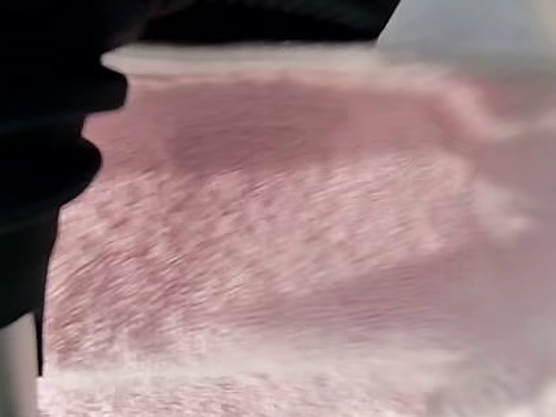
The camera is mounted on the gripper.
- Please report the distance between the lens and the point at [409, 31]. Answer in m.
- ~0.181 m
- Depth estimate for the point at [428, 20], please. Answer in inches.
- ~7.2 in
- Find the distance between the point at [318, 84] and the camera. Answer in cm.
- ~13.4 cm
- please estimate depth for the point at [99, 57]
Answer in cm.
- ~6.9 cm
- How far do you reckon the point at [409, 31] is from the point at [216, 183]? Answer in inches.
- ~4.1 in
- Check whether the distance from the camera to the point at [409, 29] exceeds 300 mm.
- Nope
